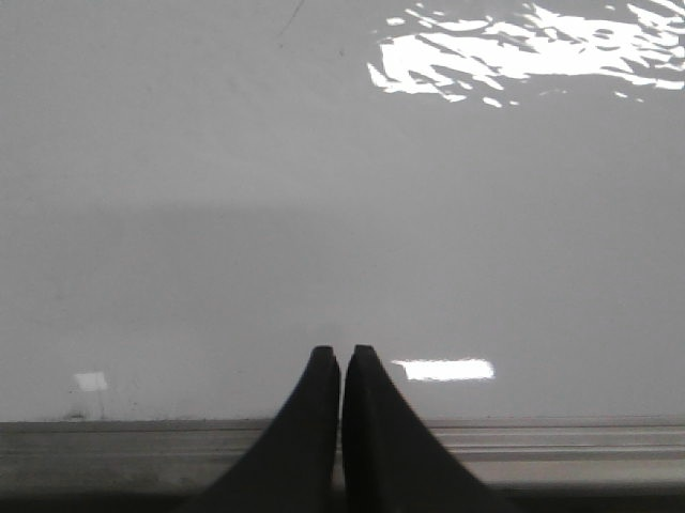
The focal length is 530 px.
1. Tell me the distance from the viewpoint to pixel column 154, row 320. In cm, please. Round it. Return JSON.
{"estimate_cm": 16}
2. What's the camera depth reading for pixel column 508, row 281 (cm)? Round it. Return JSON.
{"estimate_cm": 16}
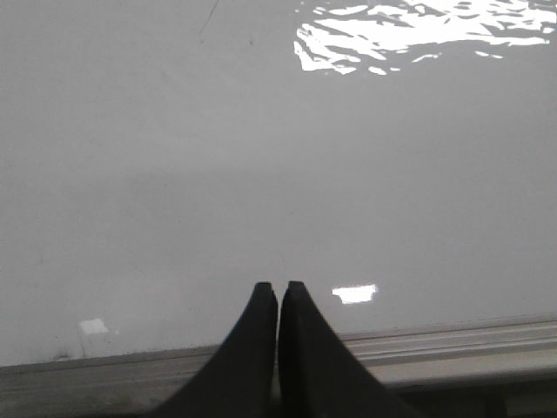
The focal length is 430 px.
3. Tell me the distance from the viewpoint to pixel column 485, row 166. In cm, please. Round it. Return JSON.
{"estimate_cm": 16}
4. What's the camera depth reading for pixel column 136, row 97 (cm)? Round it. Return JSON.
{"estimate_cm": 17}
